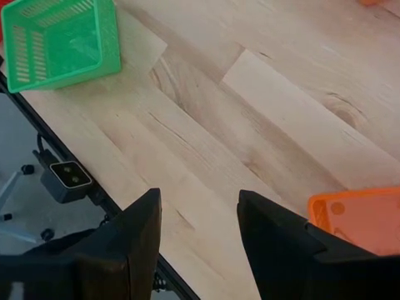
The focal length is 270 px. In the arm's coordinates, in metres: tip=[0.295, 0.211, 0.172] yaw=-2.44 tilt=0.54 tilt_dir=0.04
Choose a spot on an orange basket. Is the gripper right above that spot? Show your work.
Orange basket: pixel (379, 218)
Going straight down, the gripper lands at: (263, 164)
Error right in the picture ≈ 0.100 m
Error up in the picture ≈ -0.046 m
Picture right, in the arm's axes = (cos(yaw), sin(yaw)) = (cos(-2.44), sin(-2.44)) = (-0.764, -0.645)
Picture up, in the arm's axes = (-sin(yaw), cos(yaw)) = (0.645, -0.764)
Move = error right × picture right + error up × picture up = 0.100 × (-0.764, -0.645) + (-0.046) × (0.645, -0.764) = (-0.106, -0.029) m
Target = tip + move = (0.295, 0.211) + (-0.106, -0.029) = (0.189, 0.182) m
Distance to move = √((-0.106)² + (-0.029)²) = 0.110 m
Lined up (within 0.02 m)? 0.110 ≥ 0.02, so no
